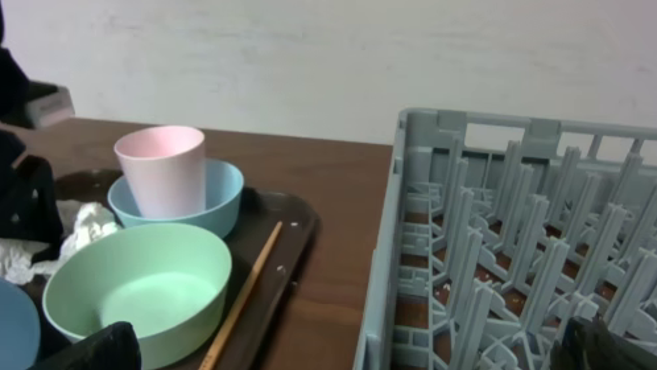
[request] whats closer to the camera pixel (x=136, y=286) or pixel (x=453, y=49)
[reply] Pixel (x=136, y=286).
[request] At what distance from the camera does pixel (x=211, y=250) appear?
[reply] 330mm.
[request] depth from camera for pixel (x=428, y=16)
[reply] 526mm.
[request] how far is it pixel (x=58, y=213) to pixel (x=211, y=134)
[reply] 308mm.
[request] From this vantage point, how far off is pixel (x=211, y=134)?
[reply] 639mm.
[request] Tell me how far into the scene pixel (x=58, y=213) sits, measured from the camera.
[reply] 351mm.
